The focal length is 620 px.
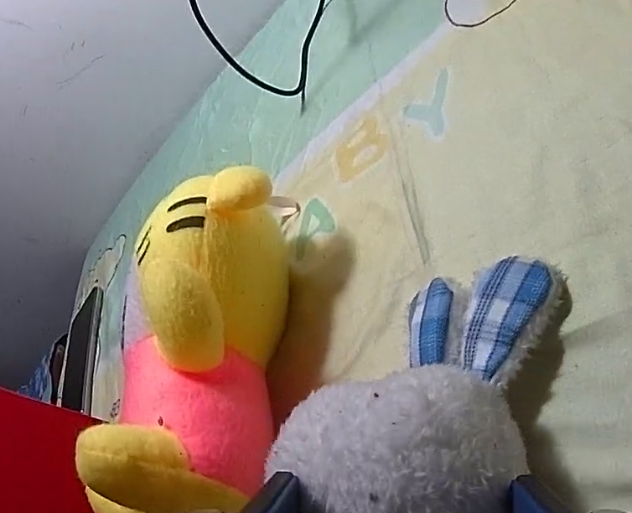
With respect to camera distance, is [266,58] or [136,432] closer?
[136,432]

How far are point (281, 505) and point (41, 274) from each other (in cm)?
84.9

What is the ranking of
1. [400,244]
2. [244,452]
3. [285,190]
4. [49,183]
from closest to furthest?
[244,452], [400,244], [285,190], [49,183]

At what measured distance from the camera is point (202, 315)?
9.85 inches

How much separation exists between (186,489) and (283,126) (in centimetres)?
28.5

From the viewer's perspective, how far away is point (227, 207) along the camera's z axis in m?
0.277

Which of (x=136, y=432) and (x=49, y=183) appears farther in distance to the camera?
(x=49, y=183)

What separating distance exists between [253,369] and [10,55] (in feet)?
1.716

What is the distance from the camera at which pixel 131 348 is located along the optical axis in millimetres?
283

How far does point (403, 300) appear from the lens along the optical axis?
26.1cm

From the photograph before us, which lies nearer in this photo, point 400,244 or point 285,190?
point 400,244

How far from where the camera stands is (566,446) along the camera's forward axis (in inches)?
6.79

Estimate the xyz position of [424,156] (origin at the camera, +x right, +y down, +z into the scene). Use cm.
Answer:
(5.1, -4.8, 29.2)

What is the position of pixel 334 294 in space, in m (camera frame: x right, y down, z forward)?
(0.009, 0.019, 0.305)

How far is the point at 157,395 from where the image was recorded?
25.1 cm

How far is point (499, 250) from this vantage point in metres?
0.229

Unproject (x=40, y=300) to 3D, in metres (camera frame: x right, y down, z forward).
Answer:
(-0.433, 0.057, 0.912)

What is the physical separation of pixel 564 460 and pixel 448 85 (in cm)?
19.8

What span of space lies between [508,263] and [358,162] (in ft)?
0.512

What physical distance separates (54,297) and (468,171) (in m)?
0.801

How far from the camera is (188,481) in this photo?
0.734 feet

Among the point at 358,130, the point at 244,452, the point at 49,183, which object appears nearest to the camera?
the point at 244,452

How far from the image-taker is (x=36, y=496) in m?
0.328
